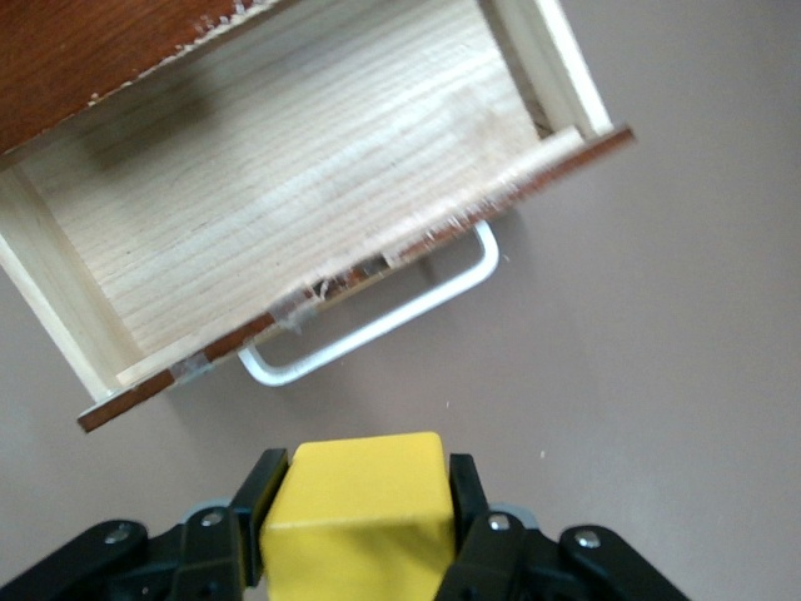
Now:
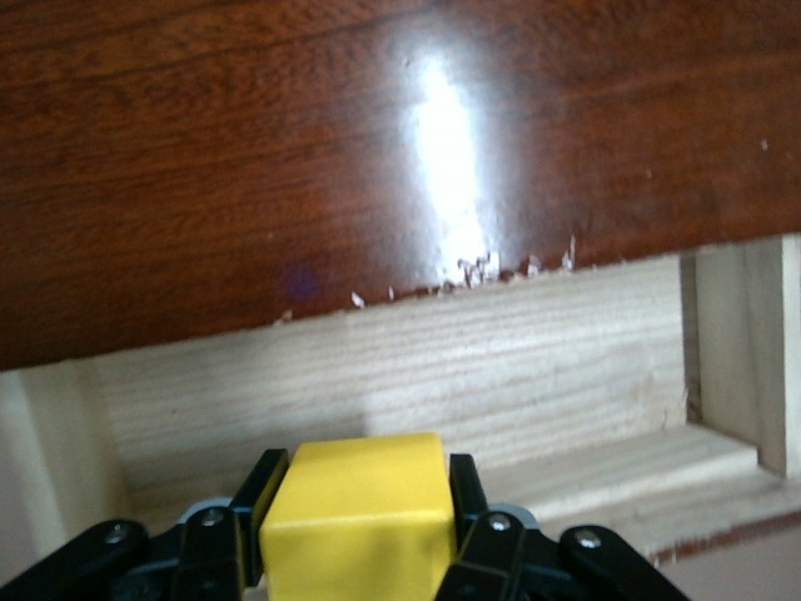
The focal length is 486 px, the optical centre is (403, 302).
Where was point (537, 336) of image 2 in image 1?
[374, 109]
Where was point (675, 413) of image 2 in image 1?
[527, 137]
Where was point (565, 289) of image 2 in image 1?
[382, 60]
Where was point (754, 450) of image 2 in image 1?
[574, 128]
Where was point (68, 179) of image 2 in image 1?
out of view
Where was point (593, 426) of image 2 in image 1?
[454, 170]
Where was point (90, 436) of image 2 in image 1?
[72, 274]
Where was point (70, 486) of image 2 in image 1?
[59, 297]
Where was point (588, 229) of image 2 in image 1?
out of view
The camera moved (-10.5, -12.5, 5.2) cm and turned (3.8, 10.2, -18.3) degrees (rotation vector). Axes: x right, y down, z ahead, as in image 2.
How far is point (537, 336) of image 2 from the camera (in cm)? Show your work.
In image 1: (374, 109)
Lens distortion: small
With the camera's turn undone = (374, 109) rotated by (-3.8, -10.2, 18.3) degrees = (346, 129)
Parallax in y = 129 - 336 = -207 px
Pixels from centre = 129 - 302 = -173 px
Depth = (focal length * move down - pixels from centre * move ahead) / parallax = (486 * (-12.5) - (-173) * 5.2) / (-207) = (-6075 - (-899.6)) / (-207) = -5175.4 / (-207) = 25.0 cm
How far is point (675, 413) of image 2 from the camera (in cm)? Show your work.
In image 1: (527, 137)
Lens distortion: small
With the camera's turn undone = (527, 137) rotated by (-3.8, -10.2, 18.3) degrees = (476, 208)
Parallax in y = 208 - 413 = -205 px
Pixels from centre = 208 - 302 = -94 px
Depth = (focal length * move down - pixels from centre * move ahead) / parallax = (486 * (-12.5) - (-94) * 5.2) / (-205) = (-6075 - (-488.8)) / (-205) = -5586.2 / (-205) = 27.2 cm
